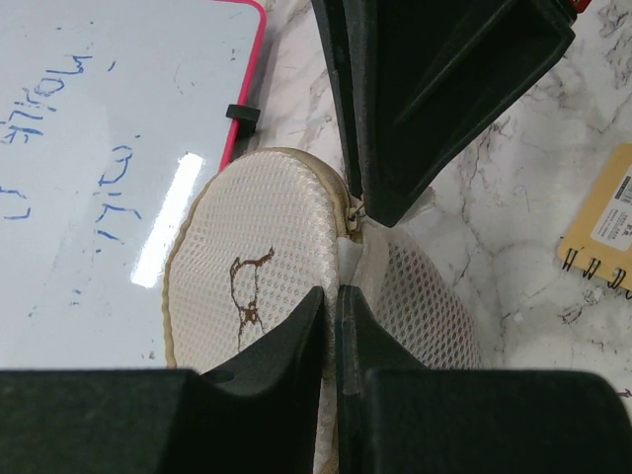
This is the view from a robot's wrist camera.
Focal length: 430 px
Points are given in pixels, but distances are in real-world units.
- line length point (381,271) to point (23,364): 33.2 centimeters
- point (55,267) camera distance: 38.4 centimeters
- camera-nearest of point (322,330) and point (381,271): point (322,330)
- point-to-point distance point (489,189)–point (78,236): 34.3 centimeters
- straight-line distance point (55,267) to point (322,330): 36.0 centimeters
